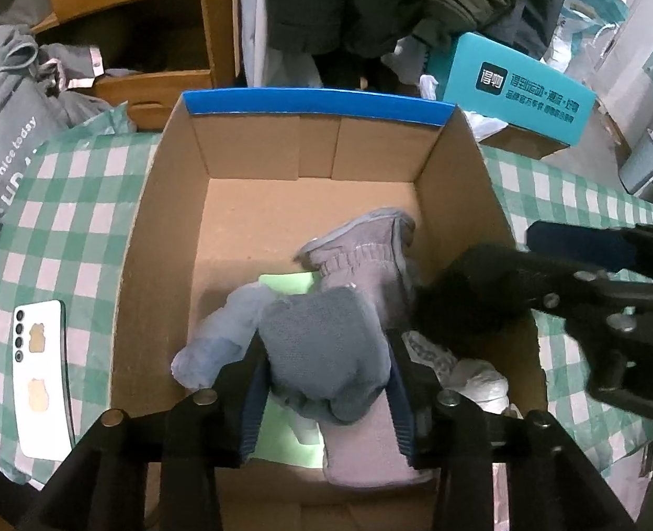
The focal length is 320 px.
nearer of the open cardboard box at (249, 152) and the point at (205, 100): The point at (205, 100).
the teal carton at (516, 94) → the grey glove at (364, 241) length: 45.4 centimetres.
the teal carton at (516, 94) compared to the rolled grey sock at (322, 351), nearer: The rolled grey sock.
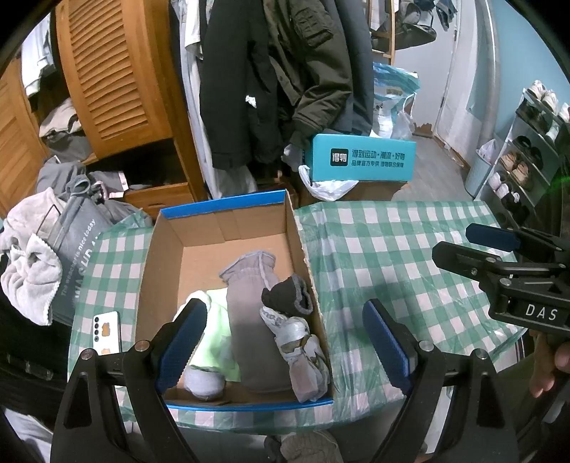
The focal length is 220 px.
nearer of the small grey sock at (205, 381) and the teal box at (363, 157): The small grey sock.
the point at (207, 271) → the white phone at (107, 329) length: 25.5 centimetres.
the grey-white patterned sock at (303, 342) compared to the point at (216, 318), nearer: The grey-white patterned sock at (303, 342).
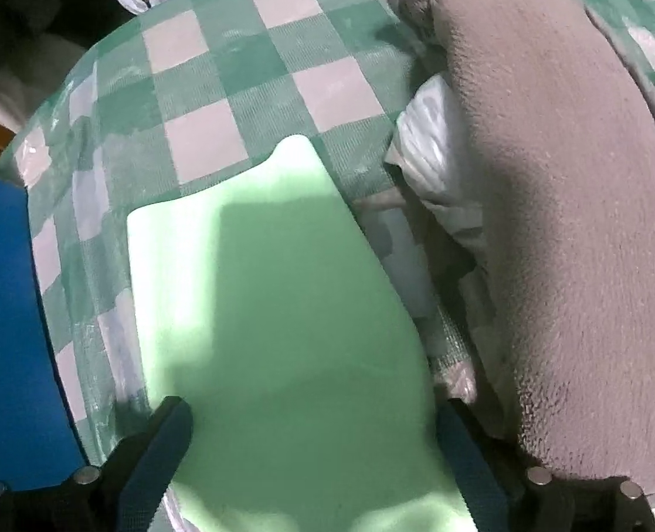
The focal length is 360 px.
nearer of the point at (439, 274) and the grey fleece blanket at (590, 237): The grey fleece blanket at (590, 237).
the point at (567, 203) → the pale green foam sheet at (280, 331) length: 9.5 centimetres.
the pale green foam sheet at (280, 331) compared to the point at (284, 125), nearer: The pale green foam sheet at (280, 331).
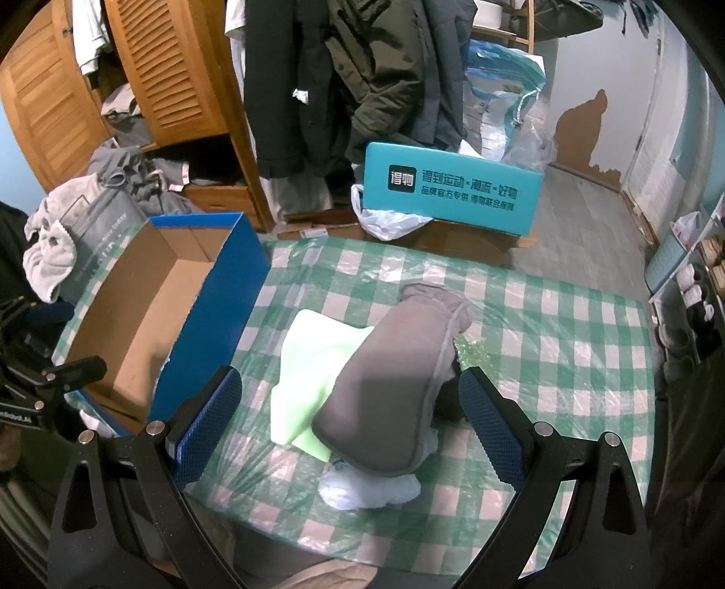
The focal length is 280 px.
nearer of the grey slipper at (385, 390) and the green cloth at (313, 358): The grey slipper.
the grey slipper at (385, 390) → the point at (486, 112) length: 50.5 centimetres.
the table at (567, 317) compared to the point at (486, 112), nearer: The table at (567, 317).
